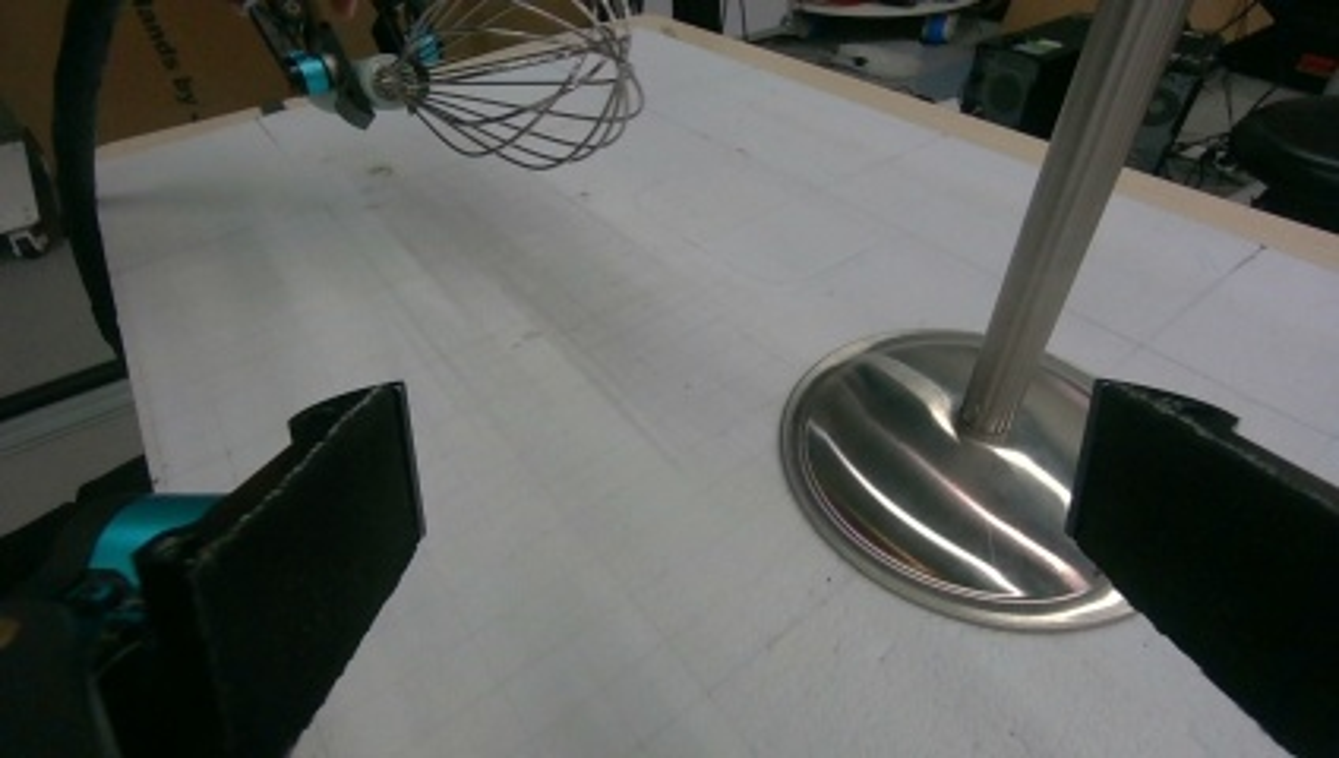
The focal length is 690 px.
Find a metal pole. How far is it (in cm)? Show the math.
Location: (1084, 146)
Edges: (1032, 199), (1093, 224)
Size in pixels = sqrt((1093 - 1032)^2 + (224 - 199)^2) = 66 px
Physical size: about 1.8 cm
Depth = focal length * physical size / size in pixels = 690 * 1.8 / 66 = 18.8 cm
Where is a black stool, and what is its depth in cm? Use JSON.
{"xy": [1286, 137], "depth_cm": 94.2}
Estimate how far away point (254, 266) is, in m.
0.389
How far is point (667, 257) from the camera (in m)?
0.377
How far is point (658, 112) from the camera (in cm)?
53.8
